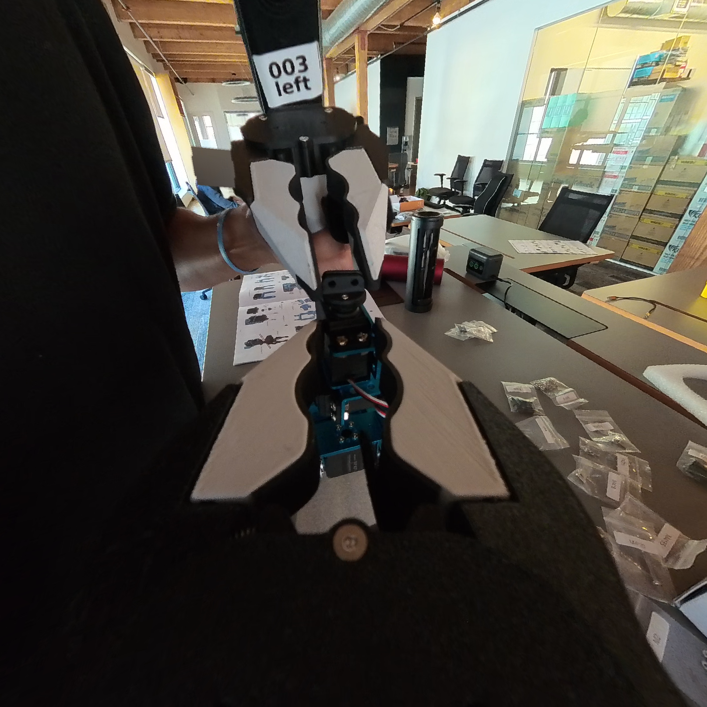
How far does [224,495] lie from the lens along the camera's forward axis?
0.207ft

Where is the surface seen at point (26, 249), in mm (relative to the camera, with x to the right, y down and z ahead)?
(-164, -52, 149)

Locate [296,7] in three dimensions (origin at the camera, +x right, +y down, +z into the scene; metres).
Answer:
(-0.030, -0.180, 0.155)

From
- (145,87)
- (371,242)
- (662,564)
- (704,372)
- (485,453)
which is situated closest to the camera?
(485,453)

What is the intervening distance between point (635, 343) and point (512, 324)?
186 mm

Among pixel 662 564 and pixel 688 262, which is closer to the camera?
pixel 662 564

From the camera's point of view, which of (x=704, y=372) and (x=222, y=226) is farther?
(x=704, y=372)

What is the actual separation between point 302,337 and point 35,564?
7.62 inches

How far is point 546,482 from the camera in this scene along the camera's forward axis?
0.215 ft

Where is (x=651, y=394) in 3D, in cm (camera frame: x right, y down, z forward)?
(41.2, 5.7, 41.0)

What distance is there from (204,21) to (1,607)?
707.9cm

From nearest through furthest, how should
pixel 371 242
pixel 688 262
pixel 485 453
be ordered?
pixel 485 453 → pixel 371 242 → pixel 688 262

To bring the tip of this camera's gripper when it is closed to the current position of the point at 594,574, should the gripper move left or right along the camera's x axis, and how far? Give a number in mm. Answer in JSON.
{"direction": "right", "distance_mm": 42}

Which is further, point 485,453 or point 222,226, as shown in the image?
point 222,226

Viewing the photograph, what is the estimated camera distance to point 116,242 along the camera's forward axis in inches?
7.98

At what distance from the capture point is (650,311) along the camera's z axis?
1.082m

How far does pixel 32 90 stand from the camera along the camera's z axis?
152 millimetres

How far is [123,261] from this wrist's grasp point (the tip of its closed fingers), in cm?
17.7

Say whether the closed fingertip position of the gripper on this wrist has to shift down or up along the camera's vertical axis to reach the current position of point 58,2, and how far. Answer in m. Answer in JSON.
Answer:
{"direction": "up", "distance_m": 0.191}

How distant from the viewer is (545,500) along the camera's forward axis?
6.2 cm

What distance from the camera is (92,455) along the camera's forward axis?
0.188 m

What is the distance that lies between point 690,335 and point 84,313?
4.828 ft

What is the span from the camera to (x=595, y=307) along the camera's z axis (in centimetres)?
59.6

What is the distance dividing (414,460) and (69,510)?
221mm

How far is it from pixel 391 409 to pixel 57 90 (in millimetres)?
252

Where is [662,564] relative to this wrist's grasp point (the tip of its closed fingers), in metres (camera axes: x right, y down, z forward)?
(0.252, 0.187, 0.089)

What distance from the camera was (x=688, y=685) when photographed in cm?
19.1
